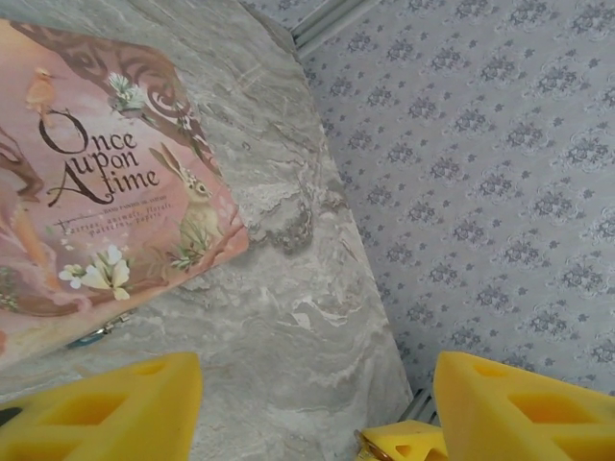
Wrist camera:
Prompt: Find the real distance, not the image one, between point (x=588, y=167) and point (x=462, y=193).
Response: about 0.179m

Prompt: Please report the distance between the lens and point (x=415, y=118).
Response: about 0.676m

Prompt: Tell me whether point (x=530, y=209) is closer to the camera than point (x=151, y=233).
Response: nope

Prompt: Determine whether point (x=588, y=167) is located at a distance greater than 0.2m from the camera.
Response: yep

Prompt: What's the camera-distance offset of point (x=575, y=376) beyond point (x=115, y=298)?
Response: about 0.359m

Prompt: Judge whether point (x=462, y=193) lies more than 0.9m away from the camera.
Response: nope

